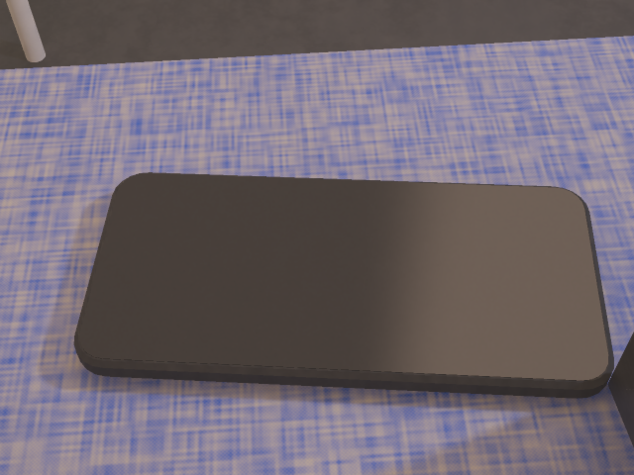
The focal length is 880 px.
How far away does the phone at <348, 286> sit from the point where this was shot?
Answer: 262mm
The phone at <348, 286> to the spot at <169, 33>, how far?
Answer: 1141mm
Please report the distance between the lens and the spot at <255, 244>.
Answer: 273mm
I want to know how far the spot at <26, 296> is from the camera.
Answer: 272mm
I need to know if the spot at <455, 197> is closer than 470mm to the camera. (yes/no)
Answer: Yes
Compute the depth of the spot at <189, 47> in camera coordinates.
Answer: 1310mm
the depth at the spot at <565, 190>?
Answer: 284mm
